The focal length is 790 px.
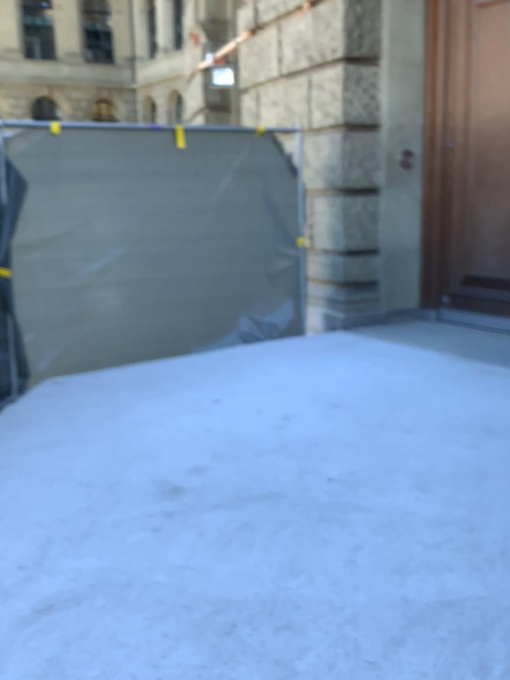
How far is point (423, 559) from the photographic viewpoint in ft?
9.12

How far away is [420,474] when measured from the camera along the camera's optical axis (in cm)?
351

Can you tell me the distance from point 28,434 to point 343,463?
71.0 inches

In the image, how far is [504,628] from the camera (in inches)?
92.4

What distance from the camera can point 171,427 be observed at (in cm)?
435

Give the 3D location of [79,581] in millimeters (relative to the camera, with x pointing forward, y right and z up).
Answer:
(2756, -614, -844)

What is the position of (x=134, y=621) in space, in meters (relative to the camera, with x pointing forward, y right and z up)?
(2.49, -0.38, -0.90)

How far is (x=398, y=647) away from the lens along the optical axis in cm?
229

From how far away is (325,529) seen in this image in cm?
304

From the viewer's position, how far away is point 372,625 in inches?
94.7

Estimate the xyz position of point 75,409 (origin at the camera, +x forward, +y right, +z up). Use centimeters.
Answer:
(482, -109, -42)

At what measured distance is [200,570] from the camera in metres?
2.79

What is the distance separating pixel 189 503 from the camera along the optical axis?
335 cm
